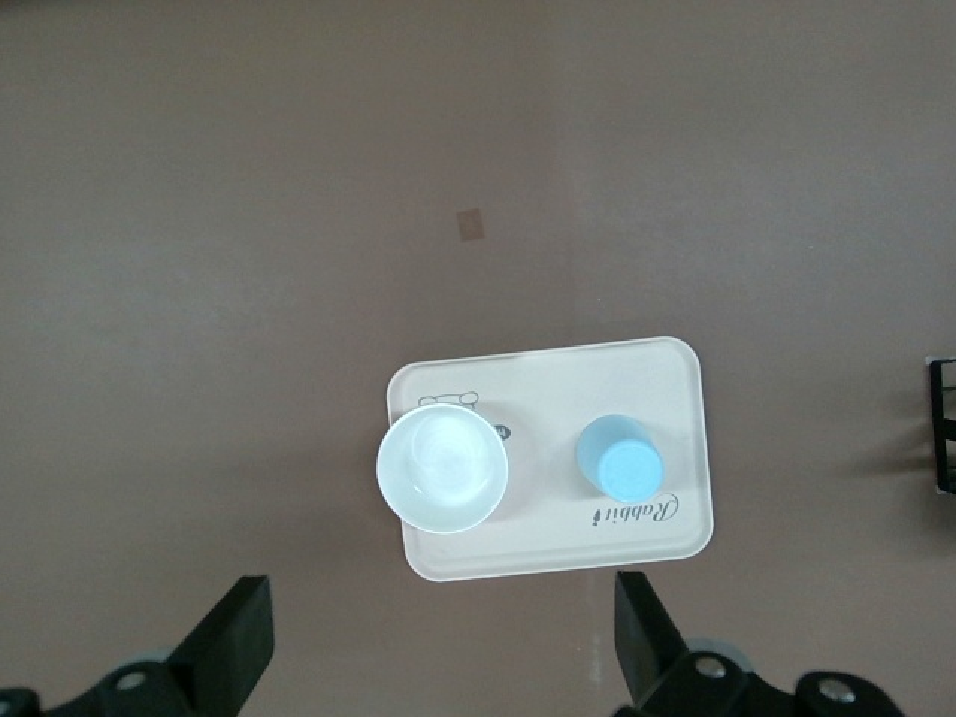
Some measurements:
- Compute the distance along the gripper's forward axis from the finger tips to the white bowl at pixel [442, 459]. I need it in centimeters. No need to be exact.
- about 39 centimeters
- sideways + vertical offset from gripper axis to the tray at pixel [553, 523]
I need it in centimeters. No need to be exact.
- 8 centimeters right, 13 centimeters down
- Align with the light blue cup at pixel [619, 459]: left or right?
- right
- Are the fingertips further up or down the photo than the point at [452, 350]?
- down
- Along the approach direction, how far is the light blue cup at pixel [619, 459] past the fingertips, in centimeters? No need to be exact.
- about 32 centimeters
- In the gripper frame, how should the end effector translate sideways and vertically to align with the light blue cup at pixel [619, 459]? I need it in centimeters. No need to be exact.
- 12 centimeters right, 4 centimeters down
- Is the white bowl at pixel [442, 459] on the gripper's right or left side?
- left
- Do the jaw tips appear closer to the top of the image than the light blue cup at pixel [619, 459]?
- no
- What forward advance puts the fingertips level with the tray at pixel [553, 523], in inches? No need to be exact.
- about 16 inches
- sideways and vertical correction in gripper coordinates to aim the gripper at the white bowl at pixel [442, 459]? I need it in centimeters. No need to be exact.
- 3 centimeters left, 6 centimeters down
